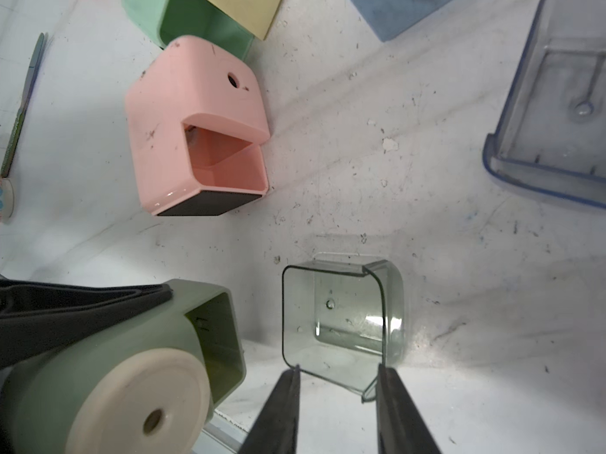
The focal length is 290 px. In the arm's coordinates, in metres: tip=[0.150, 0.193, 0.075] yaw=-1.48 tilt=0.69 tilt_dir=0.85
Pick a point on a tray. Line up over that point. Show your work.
Tray: pixel (340, 323)
Going straight down, the gripper lands at: (400, 326)
Error right in the image ~ -0.034 m
Error up in the image ~ -0.004 m
Image right, in the arm's axes = (cos(yaw), sin(yaw)) = (cos(-1.48), sin(-1.48)) = (0.091, -0.996)
Image up, in the arm's axes = (-sin(yaw), cos(yaw)) = (0.996, 0.091)
Move = error right * image right + error up * image up = -0.034 * (0.091, -0.996) + (-0.004) * (0.996, 0.091) = (-0.007, 0.034) m
New position = tip + move = (0.150, 0.193) + (-0.007, 0.034) = (0.143, 0.227) m
Length of the move = sqrt((-0.007)**2 + 0.034**2) = 0.035 m
Lined up to begin with (within 0.02 m)? 0.035 >= 0.02, so no
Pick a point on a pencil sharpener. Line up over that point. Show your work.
Pencil sharpener: pixel (114, 385)
Going straight down, the gripper lands at: (400, 326)
Error right in the image ~ -0.073 m
Error up in the image ~ -0.005 m
Image right, in the arm's axes = (cos(yaw), sin(yaw)) = (cos(-1.48), sin(-1.48)) = (0.091, -0.996)
Image up, in the arm's axes = (-sin(yaw), cos(yaw)) = (0.996, 0.091)
Move = error right * image right + error up * image up = -0.073 * (0.091, -0.996) + (-0.005) * (0.996, 0.091) = (-0.012, 0.072) m
New position = tip + move = (0.150, 0.193) + (-0.012, 0.072) = (0.138, 0.265) m
Length of the move = sqrt((-0.012)**2 + 0.072**2) = 0.073 m
Lined up to begin with (within 0.02 m)? 0.073 >= 0.02, so no
